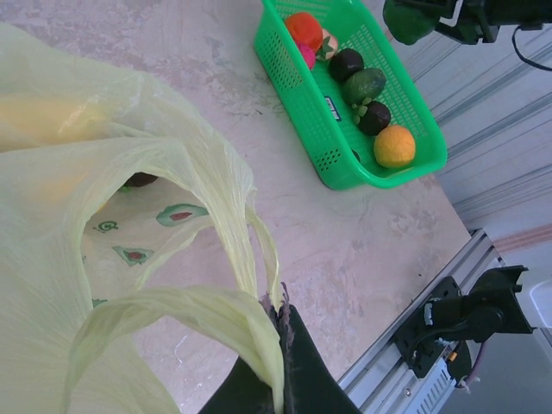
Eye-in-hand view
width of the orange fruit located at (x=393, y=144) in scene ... 6.8 centimetres
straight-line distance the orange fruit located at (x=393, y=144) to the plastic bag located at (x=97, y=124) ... 45.0 centimetres
